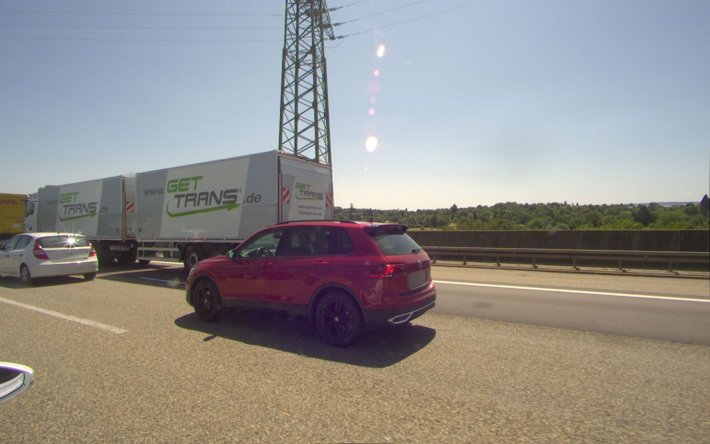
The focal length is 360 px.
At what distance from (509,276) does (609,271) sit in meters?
3.64

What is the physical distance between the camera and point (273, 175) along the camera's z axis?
10154mm

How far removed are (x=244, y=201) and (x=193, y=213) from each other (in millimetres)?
2580

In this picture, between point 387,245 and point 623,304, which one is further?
point 623,304

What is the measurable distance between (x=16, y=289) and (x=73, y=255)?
1.67 metres

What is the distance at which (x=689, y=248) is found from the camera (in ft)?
40.0

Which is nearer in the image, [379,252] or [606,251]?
[379,252]

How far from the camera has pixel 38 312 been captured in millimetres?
6917

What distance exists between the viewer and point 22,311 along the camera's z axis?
22.7 feet

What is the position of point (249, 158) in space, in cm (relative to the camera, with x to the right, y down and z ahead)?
(-312, -198, 1065)

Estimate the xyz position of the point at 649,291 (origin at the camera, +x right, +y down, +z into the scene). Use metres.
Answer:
(7.31, 1.50, 9.04)

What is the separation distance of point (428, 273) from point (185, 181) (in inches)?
391

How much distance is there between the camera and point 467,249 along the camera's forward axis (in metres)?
14.8

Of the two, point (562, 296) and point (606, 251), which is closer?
point (562, 296)

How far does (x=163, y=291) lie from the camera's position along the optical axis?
9090 mm

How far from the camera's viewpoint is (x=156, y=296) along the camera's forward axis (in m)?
8.50

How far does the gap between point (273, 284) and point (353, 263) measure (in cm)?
135

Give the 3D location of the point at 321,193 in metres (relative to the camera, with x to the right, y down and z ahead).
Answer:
(-1.10, -1.10, 11.70)

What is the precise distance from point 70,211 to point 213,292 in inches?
607

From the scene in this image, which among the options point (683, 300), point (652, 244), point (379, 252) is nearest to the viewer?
point (379, 252)

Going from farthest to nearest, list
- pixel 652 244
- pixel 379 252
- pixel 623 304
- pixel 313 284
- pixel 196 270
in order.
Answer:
pixel 652 244 → pixel 623 304 → pixel 196 270 → pixel 313 284 → pixel 379 252

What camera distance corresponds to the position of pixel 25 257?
10.5m

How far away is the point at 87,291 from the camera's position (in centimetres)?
916
